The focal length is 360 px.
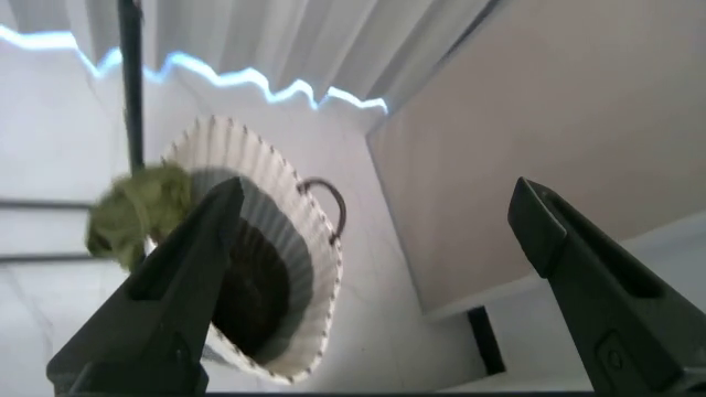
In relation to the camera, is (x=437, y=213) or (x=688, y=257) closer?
(x=688, y=257)

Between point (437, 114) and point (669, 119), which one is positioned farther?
point (437, 114)

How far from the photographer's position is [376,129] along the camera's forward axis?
5.098 ft

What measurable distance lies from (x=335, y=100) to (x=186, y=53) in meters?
0.623

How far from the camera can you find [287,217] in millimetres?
869

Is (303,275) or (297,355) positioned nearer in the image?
(297,355)

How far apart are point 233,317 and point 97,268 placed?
0.365 metres

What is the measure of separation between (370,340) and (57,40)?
1.390m

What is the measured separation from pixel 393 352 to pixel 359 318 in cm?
16.2

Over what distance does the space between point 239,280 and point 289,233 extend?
0.787ft

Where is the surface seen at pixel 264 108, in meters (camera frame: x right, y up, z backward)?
(-0.336, 0.356, -1.410)

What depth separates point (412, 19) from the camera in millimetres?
1298

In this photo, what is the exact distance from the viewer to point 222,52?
4.136 feet

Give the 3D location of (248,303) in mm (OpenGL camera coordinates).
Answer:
(-281, -292, -998)

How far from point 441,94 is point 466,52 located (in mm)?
157

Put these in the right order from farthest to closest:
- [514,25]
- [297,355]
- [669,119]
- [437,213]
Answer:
[437,213] → [514,25] → [669,119] → [297,355]

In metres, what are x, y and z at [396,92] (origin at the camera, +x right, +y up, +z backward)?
(0.217, 0.495, -1.658)

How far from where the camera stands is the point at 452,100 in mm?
1241

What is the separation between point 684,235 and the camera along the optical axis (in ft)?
2.482

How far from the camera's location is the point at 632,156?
826 mm

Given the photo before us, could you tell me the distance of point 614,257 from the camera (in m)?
0.146

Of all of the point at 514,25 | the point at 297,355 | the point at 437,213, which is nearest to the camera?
the point at 297,355

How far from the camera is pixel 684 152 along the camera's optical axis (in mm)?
757
